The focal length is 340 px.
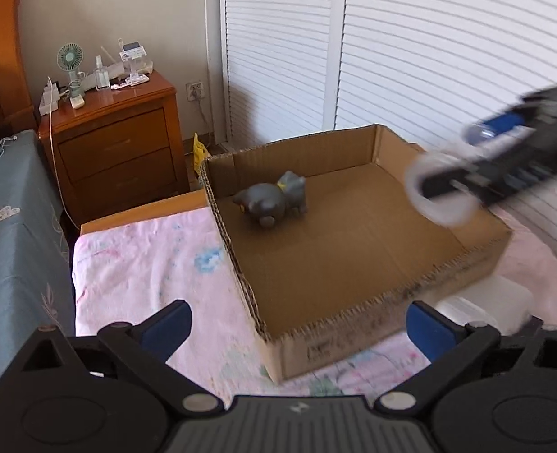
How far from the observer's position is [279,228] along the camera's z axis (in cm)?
37.2

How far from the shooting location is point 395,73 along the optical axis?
0.628 meters

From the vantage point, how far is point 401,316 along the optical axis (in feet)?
0.840

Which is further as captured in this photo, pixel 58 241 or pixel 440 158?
pixel 58 241

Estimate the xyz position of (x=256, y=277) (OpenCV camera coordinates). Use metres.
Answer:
(-0.021, 0.048, 0.320)

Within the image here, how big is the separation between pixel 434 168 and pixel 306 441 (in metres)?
0.196

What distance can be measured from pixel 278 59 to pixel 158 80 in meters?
0.418

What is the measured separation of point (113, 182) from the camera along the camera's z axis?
105.6 cm

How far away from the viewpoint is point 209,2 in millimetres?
1184

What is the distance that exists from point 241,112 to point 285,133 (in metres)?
0.340

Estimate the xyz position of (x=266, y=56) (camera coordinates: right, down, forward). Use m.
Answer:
(-0.051, -0.595, 1.076)

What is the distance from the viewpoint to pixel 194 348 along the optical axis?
0.914 feet

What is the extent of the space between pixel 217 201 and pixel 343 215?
15.3 centimetres

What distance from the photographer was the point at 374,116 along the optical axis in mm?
738

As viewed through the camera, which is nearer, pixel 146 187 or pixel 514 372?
pixel 514 372

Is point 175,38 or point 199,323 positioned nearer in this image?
point 199,323

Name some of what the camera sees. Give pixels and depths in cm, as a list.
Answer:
- translucent container (492, 305): 24.0 cm
- pink sheet (145, 264): 35.1 cm

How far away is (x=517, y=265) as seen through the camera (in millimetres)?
329
